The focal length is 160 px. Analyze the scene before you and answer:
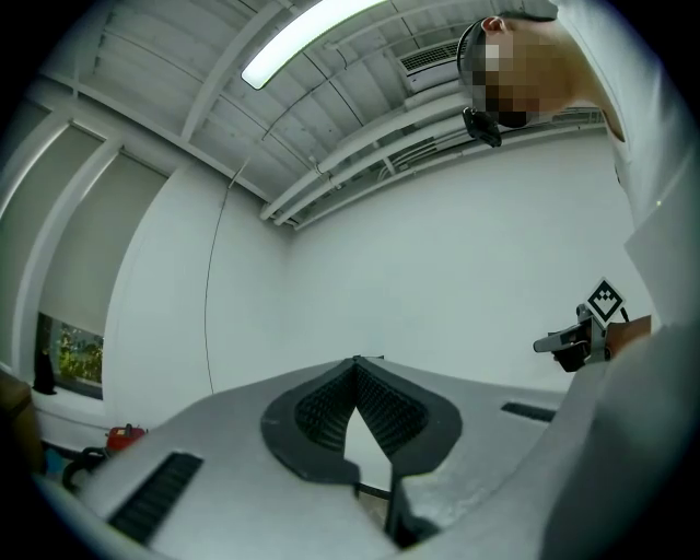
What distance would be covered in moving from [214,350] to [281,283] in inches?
38.57

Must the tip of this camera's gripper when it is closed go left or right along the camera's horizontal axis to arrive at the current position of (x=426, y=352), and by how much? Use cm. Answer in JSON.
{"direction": "right", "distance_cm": 43.5}

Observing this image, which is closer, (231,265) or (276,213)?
(231,265)

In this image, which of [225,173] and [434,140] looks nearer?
[434,140]

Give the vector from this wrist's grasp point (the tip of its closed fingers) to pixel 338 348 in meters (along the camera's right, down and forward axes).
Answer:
(-0.100, 0.493, 1.099)

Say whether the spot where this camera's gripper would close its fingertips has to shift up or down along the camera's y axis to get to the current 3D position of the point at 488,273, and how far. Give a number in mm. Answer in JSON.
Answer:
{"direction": "up", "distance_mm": 74}

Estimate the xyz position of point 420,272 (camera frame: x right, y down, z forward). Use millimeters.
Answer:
(465, -31, 1047)

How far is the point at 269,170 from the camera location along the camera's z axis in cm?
156.4

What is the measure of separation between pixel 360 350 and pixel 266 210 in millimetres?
1733

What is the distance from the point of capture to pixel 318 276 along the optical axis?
158.7cm

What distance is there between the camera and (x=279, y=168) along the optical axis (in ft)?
5.162

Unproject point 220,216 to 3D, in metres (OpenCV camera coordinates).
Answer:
(-1.328, -0.629, 1.372)

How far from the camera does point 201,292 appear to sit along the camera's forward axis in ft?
3.686

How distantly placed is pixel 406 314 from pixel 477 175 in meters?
1.217

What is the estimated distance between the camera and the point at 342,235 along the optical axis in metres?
1.589

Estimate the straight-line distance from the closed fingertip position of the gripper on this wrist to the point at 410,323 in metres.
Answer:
0.976

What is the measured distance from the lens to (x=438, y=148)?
43.73 inches

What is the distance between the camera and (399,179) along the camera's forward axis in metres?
1.410

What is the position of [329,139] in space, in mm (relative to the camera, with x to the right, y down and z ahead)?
(-202, -1348, 1326)

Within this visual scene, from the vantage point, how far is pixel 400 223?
4.117ft

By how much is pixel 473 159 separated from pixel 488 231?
74.7 centimetres

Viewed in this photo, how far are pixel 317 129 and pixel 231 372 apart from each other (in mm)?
2345

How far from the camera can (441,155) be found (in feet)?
3.678

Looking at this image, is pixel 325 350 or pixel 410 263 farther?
pixel 325 350

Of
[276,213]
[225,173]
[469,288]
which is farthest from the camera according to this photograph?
[276,213]

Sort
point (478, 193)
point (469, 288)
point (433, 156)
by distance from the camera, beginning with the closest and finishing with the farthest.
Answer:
point (469, 288), point (478, 193), point (433, 156)

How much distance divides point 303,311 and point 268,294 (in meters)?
0.457
